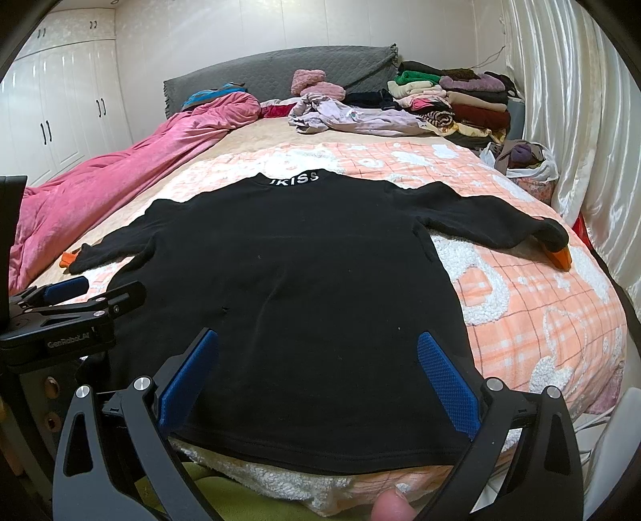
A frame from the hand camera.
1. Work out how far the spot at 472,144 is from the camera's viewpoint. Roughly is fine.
About 1337 mm from the camera.
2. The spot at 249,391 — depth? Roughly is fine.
That's 172 mm.
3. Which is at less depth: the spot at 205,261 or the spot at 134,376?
The spot at 134,376 is nearer the lens.
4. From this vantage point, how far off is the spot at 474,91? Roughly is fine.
The camera is 1183 mm from the spot at 474,91.
